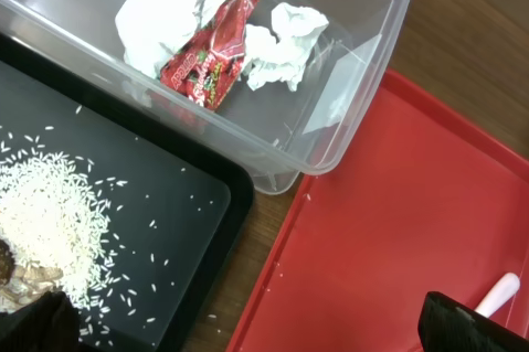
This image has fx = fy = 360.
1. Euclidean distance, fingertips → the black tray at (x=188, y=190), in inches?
It measures 8.7in.
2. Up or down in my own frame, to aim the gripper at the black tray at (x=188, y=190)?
It's down in the gripper's frame.
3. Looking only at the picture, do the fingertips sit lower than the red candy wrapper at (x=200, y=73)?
Yes.
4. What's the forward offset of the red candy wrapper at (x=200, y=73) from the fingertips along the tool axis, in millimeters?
237mm ahead.
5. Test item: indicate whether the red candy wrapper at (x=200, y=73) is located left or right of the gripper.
The answer is left.
